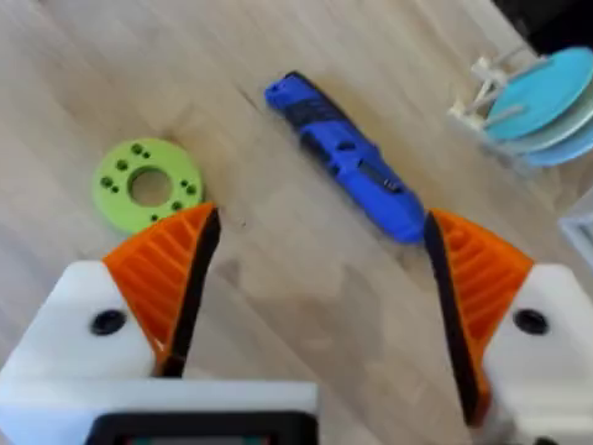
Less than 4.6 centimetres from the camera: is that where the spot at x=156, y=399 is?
No.

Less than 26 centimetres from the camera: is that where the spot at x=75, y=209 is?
No.

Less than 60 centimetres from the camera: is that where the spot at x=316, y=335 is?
Yes.

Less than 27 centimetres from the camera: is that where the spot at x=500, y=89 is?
No.

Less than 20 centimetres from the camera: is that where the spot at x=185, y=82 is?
No.

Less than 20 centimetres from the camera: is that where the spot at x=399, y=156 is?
No.

